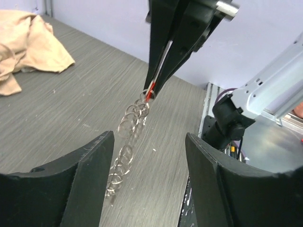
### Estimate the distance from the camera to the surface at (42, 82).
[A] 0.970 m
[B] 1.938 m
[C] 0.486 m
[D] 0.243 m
C

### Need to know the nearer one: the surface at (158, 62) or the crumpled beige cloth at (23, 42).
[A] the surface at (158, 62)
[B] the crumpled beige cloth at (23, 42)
A

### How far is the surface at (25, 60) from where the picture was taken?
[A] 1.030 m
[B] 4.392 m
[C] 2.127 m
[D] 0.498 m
D

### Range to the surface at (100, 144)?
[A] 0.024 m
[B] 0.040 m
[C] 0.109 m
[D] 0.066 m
C

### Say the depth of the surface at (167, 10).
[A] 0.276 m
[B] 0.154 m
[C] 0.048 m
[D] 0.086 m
B

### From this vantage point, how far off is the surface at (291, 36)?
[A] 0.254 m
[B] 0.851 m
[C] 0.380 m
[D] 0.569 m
D

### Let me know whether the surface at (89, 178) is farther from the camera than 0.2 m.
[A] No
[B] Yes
A

